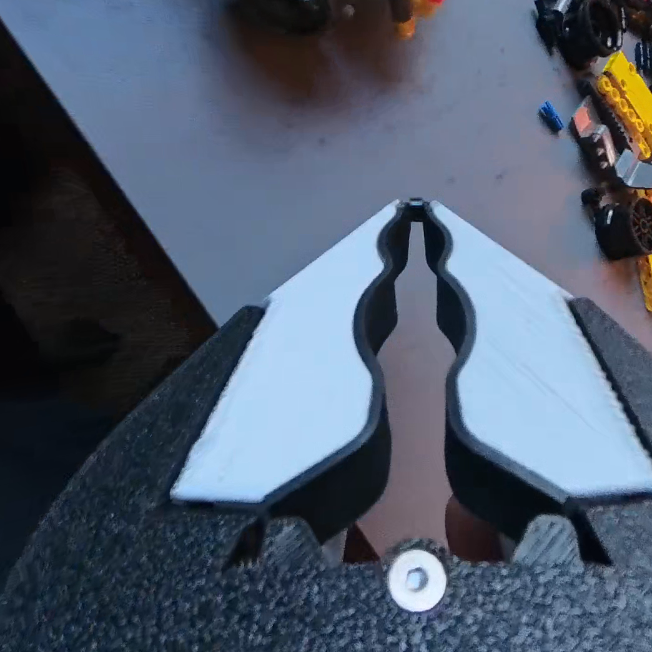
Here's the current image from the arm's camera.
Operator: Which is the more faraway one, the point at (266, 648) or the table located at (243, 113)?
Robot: the table located at (243, 113)
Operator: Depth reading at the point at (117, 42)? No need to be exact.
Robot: 145 mm
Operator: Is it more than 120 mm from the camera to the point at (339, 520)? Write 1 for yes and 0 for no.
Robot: 0
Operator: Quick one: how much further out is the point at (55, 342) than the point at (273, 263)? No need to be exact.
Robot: 592 mm
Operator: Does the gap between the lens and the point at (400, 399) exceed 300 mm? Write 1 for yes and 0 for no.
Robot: 0
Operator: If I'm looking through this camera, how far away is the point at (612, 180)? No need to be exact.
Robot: 233 mm
